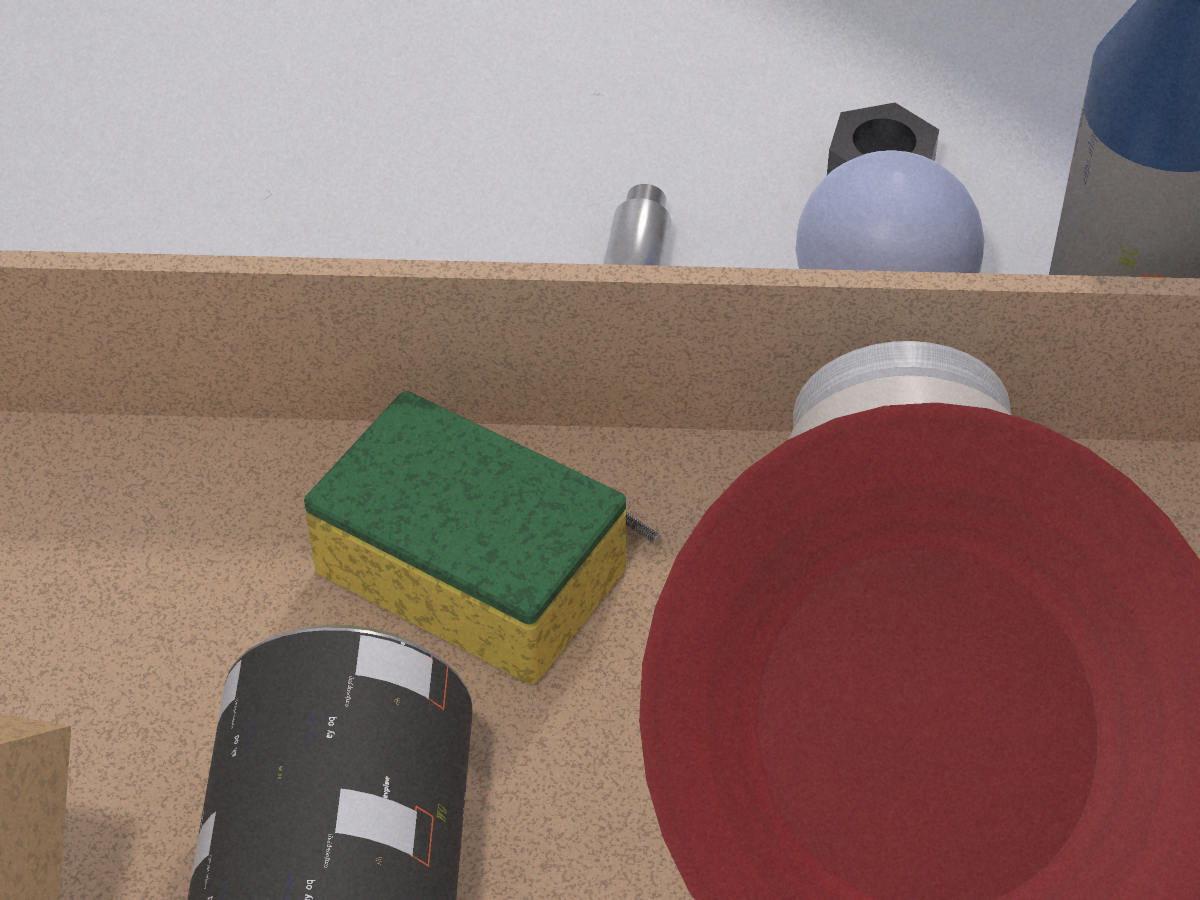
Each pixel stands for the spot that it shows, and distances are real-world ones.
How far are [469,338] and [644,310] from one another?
6.1 centimetres

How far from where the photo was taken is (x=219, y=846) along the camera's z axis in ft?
2.067

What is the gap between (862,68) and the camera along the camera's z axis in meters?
0.942

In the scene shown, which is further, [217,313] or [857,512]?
[217,313]

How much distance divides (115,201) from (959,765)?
415 millimetres

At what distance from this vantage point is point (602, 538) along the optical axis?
737 millimetres

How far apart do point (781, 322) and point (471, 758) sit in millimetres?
177

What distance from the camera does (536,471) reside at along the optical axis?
29.47 inches

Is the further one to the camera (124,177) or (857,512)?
(124,177)

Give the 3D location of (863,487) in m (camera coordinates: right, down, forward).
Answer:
(0.075, 0.011, 0.662)

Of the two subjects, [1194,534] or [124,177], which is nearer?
[1194,534]

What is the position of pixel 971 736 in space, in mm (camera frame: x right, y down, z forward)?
(106, 82, 663)

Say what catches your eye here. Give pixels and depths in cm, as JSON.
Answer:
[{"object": "sponge", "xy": [468, 535], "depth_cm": 73.1}, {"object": "ball", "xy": [890, 218], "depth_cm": 79.5}]

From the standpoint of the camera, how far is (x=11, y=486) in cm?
79.6

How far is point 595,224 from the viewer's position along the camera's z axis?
883 mm

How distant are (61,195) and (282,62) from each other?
0.111 metres

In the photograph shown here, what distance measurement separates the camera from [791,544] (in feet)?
2.153

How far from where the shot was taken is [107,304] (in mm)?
775
